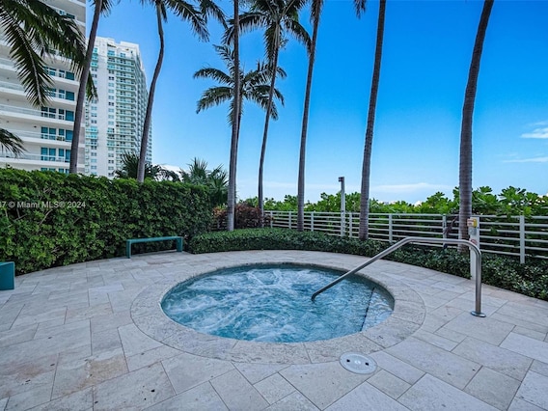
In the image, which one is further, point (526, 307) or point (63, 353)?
point (526, 307)

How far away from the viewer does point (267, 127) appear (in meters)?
12.6

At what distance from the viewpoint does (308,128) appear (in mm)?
10034

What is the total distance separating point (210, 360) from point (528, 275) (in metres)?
5.66

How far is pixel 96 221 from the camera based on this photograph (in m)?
6.49

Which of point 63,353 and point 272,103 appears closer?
point 63,353

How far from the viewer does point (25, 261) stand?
517 cm

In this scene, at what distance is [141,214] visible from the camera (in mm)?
7335

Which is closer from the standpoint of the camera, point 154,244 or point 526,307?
point 526,307

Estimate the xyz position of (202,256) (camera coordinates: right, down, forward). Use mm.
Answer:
(-2148, 1503, 7344)

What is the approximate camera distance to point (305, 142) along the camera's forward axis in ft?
32.9

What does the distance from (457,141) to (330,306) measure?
507 centimetres

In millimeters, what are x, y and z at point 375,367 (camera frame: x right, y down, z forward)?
(882, 1406, 2171)

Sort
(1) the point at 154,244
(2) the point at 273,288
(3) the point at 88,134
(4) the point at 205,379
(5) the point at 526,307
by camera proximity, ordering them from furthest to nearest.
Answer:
1. (3) the point at 88,134
2. (1) the point at 154,244
3. (2) the point at 273,288
4. (5) the point at 526,307
5. (4) the point at 205,379

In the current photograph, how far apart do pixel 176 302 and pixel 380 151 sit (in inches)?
300

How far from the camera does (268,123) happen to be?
12.6 m

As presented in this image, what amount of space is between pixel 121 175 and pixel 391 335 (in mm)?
11131

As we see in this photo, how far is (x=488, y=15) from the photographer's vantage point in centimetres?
533

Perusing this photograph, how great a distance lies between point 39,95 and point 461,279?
1215 cm

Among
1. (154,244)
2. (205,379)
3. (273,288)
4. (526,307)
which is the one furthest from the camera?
(154,244)

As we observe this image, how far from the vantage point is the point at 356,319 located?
3763mm

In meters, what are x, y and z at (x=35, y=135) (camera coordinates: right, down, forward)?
(-20.03, -5.86, 20.50)

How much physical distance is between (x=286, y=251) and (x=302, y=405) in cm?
666
